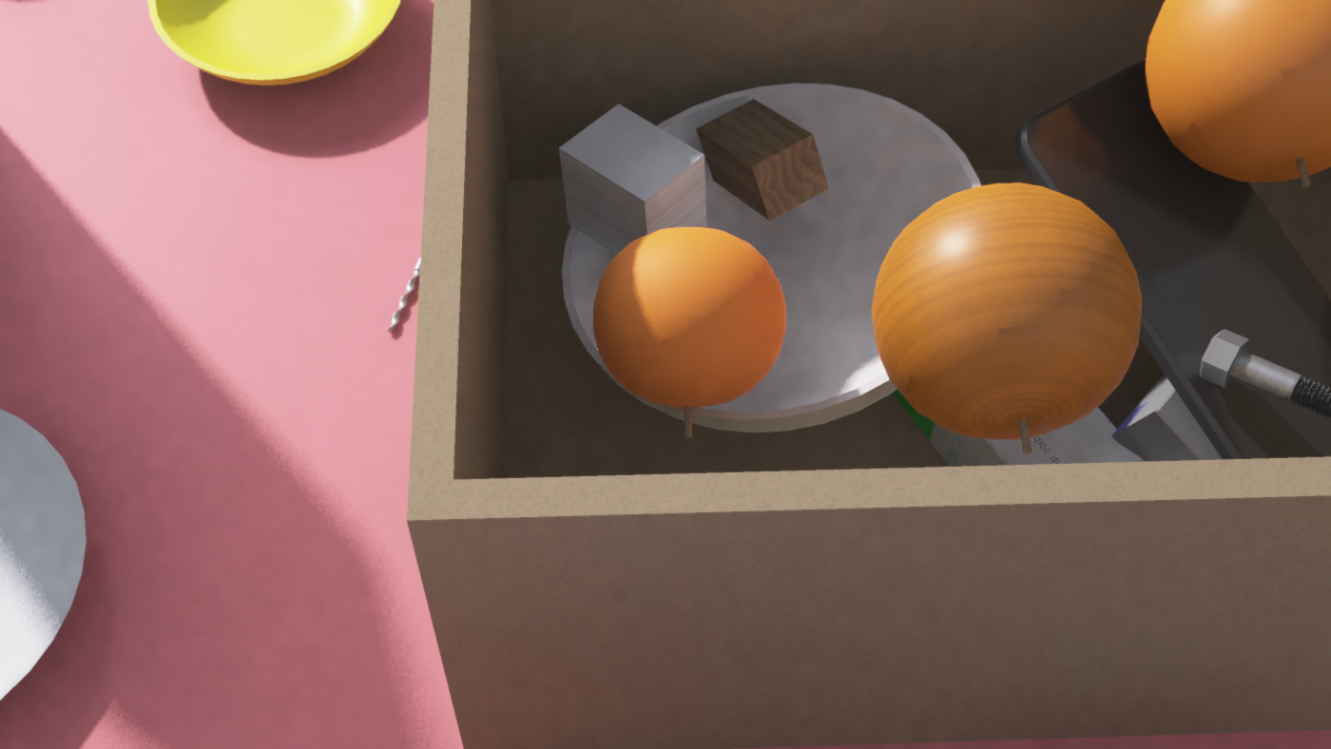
Let me know the depth of the block @ x=762, y=159.
A. 1015 mm
B. 584 mm
C. 336 mm
Answer:
B
How far is the phone @ x=1192, y=262 from me, looking through this camera?
A. 985 mm
B. 338 mm
C. 198 mm
D. 577 mm
Answer:
D
Check whether the distance from the camera to point x=1133, y=704 exceeds 710 mm.
A. No
B. Yes
Answer:
A
Please compute the straight-line distance between the phone @ x=1192, y=262 and the block @ x=762, y=159.
A. 90 mm
B. 263 mm
C. 154 mm
Answer:
C
Let me know the depth of point x=871, y=547.
A. 1154 mm
B. 1872 mm
C. 711 mm
D. 439 mm
Answer:
D
Is point x=704, y=271 more than 300 mm from where the picture was taken?
A. No
B. Yes
Answer:
B
From this vantage point, how far off is point x=398, y=739?
A. 562 mm
B. 791 mm
Answer:
A
